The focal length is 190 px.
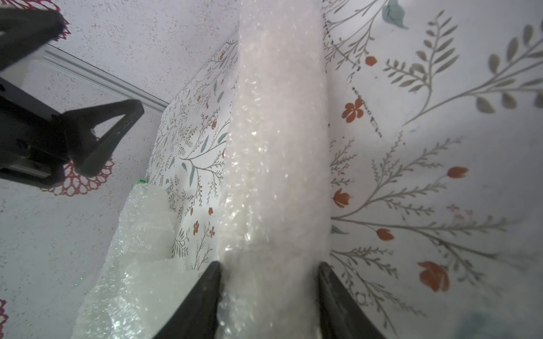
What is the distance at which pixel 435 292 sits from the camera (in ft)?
0.286

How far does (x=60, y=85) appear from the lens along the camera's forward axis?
516 mm

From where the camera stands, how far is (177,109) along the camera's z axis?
504 mm

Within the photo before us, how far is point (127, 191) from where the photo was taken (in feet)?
1.939

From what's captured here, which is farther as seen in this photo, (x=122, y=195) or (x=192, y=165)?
(x=122, y=195)

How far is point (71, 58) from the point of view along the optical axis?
1.691 feet

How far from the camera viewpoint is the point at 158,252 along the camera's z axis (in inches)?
10.72

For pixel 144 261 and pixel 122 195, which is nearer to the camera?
pixel 144 261

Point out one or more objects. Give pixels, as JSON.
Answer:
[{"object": "roll", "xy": [276, 147]}]

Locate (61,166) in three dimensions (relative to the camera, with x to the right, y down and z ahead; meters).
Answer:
(-0.192, 0.000, 0.175)

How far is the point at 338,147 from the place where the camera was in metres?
0.141

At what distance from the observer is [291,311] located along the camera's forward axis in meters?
0.082

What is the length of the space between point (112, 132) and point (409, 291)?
0.849ft

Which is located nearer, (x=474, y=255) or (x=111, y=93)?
(x=474, y=255)

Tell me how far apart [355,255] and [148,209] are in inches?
11.08

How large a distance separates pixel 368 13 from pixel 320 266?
0.180 m

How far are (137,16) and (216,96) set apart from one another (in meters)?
0.263

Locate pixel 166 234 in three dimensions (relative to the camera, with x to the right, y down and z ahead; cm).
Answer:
(-15.3, 9.5, 28.2)
